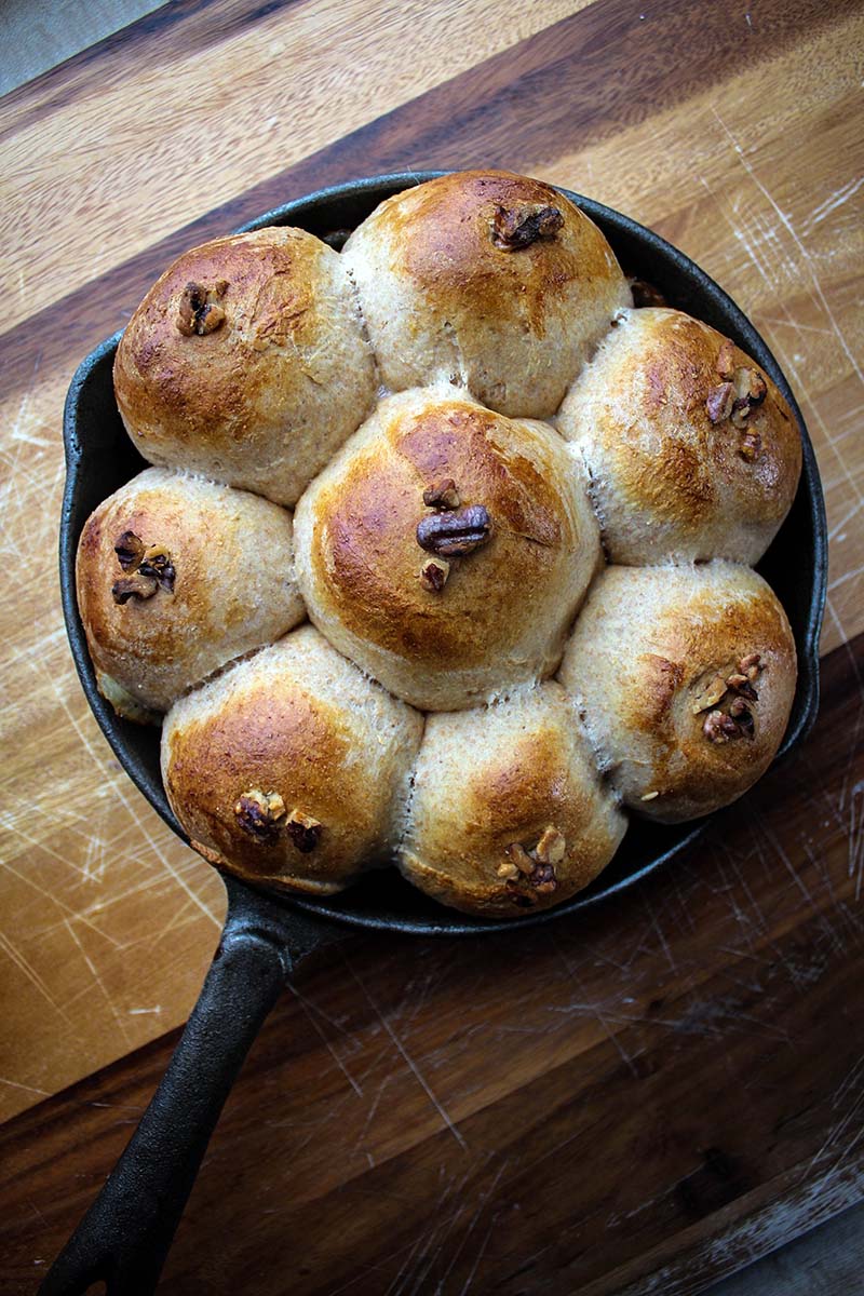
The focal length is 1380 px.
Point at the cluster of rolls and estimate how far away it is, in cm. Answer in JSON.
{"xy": [441, 551], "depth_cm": 35.4}
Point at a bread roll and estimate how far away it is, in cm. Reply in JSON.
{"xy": [437, 583], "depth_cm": 35.5}
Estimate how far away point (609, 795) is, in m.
0.407
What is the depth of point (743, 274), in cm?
49.6
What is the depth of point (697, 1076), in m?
0.501
